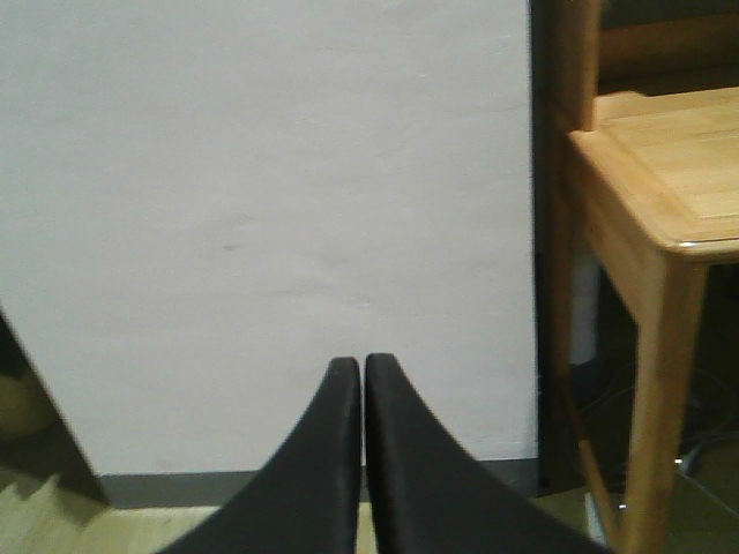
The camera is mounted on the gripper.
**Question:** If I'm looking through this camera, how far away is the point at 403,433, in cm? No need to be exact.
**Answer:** 9 centimeters.

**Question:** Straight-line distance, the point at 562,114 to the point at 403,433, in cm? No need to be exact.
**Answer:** 83 centimeters.

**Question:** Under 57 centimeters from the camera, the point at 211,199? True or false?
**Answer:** False.

